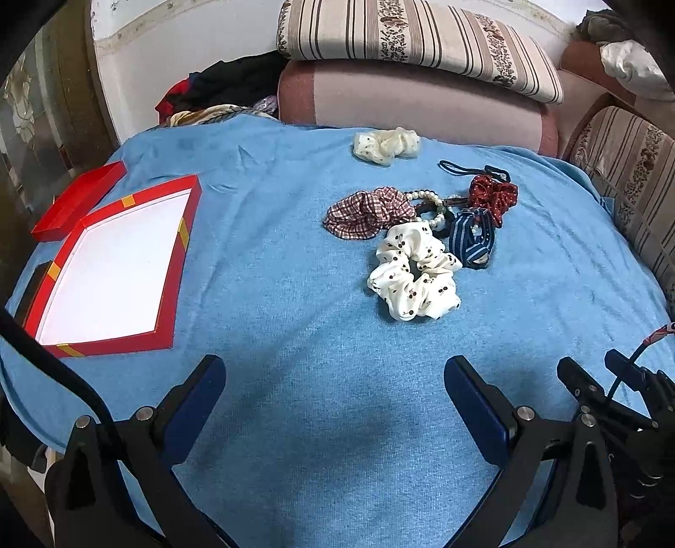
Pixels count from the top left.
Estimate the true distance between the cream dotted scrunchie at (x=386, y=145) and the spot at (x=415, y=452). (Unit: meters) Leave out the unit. 0.402
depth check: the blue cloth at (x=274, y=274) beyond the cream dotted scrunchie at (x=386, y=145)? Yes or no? No.
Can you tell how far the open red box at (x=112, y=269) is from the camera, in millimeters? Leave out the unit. 235
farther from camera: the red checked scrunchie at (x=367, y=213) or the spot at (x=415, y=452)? red checked scrunchie at (x=367, y=213)
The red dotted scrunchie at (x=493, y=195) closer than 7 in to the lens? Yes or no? No.
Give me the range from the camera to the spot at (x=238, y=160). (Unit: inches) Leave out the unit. 15.5
